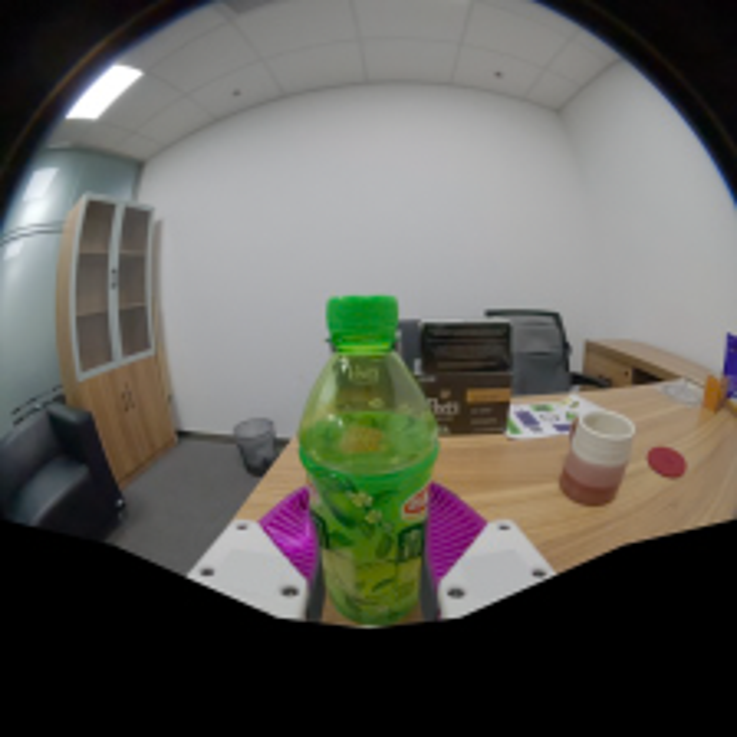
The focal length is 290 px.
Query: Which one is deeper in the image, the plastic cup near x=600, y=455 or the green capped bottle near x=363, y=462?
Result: The plastic cup, by depth.
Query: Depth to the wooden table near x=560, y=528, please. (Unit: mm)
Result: Around 189 mm.
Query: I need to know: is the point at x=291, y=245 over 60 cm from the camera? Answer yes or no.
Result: yes
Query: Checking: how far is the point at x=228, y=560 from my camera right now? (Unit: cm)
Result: 6.5 cm or so.
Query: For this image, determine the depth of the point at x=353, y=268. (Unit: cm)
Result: Depth: 156.9 cm.
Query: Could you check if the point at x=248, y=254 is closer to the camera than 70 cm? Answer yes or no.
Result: no
